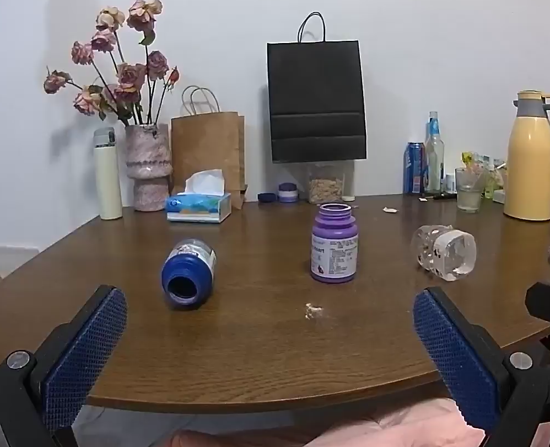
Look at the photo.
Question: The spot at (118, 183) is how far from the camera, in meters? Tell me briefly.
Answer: From where the picture was taken, the spot at (118, 183) is about 0.803 m away.

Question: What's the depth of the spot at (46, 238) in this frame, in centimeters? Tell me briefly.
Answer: The camera is separated from the spot at (46, 238) by 98.6 cm.

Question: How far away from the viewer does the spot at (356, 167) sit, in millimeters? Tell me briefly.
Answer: The range from the camera to the spot at (356, 167) is 1009 mm.

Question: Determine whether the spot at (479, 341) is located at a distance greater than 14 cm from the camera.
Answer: No.

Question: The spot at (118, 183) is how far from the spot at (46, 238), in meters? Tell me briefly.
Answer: The real-world distance between the spot at (46, 238) and the spot at (118, 183) is approximately 0.460 m.

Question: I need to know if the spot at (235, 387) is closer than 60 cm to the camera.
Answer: Yes.

